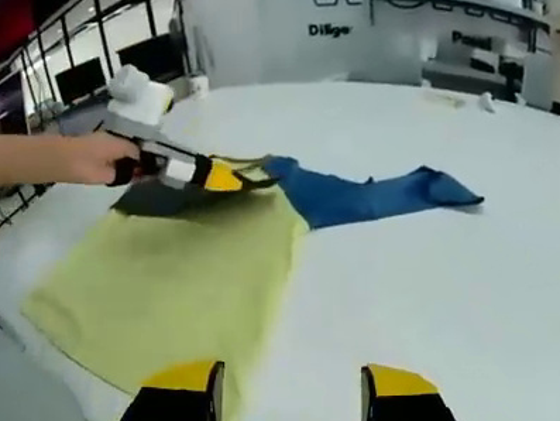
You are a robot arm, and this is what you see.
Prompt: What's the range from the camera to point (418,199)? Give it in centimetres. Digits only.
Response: 39.0

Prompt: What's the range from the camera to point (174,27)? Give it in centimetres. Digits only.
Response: 234.6

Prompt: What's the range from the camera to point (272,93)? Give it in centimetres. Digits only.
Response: 101.6

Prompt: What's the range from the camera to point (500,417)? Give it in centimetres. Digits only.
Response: 14.6

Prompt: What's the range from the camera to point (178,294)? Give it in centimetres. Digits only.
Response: 30.9

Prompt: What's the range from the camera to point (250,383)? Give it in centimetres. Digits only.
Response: 21.8

